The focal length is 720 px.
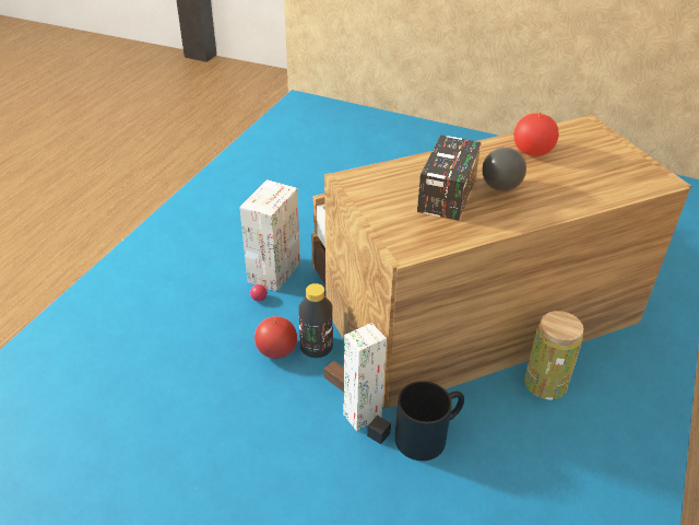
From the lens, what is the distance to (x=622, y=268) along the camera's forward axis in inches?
46.86

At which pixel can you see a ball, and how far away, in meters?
[504, 168], 1.073 meters

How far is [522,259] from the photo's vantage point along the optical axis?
3.510ft

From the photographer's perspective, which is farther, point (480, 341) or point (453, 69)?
point (453, 69)

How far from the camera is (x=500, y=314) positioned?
113.0cm

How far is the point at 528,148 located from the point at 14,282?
2.07 metres

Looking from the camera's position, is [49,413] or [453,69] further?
[453,69]

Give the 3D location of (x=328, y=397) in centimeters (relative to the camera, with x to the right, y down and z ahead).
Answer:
(-3.5, 22.0, 117.7)

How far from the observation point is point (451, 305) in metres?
1.07

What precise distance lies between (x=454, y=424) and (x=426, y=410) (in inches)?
2.10

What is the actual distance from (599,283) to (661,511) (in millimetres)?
359

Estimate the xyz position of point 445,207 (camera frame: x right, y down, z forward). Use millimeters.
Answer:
(139, -80, 1050)

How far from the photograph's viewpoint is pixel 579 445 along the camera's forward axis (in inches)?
43.73

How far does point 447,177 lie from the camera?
1.02 m

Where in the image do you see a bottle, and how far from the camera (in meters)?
(316, 323), 1.190 meters

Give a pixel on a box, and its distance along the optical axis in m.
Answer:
(448, 177), 1.022 m

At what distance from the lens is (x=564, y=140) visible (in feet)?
4.07

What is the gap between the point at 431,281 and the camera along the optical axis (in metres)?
1.02

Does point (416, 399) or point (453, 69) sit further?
point (453, 69)

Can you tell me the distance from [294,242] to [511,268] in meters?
0.47
